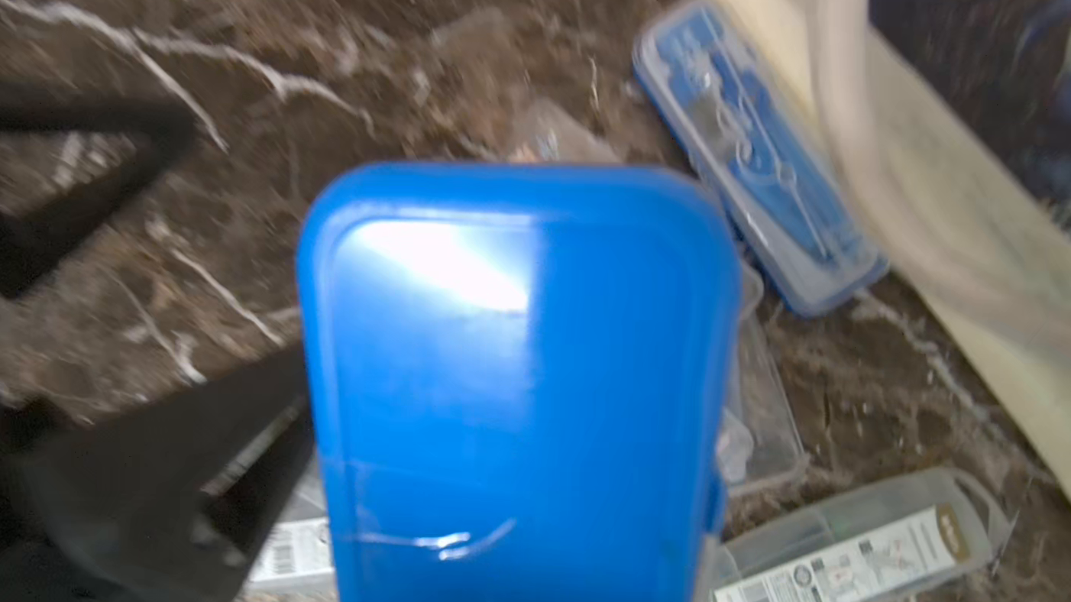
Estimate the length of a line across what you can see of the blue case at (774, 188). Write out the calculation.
Physical size ≈ 15.8 cm
Endpoints: (666, 14), (844, 300)
Size in pixels = √((844 - 666)² + (300 - 14)²) = 337 px
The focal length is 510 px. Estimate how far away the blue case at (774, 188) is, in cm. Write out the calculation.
Distance from the camera = focal length · physical size / size in pixels = 510 · 15.8 / 337 = 23.9 cm
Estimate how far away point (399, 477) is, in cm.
6.3
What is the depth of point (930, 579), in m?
0.223
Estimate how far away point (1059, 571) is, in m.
0.236
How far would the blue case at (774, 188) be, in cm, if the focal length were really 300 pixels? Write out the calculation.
Distance from the camera = focal length · physical size / size in pixels = 300 · 15.8 / 337 = 14.1 cm
